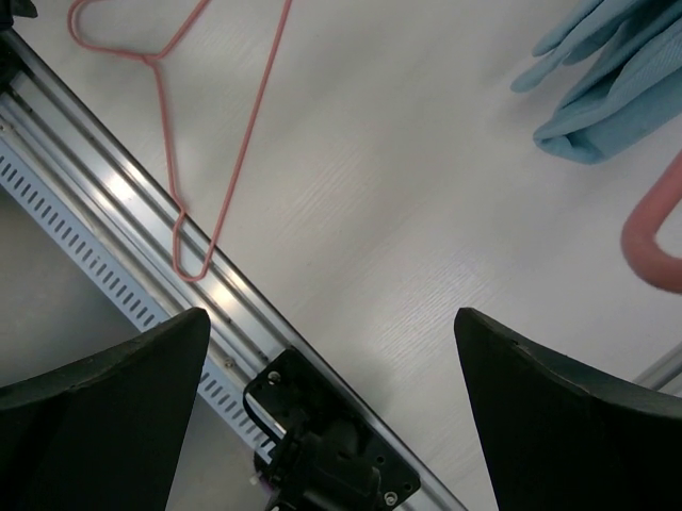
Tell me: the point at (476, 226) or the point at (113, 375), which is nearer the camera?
the point at (113, 375)
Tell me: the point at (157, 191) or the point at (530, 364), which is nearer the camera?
the point at (530, 364)
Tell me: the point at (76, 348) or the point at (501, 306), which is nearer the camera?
the point at (501, 306)
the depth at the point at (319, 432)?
15.0 inches
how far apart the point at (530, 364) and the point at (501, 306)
12.8 inches
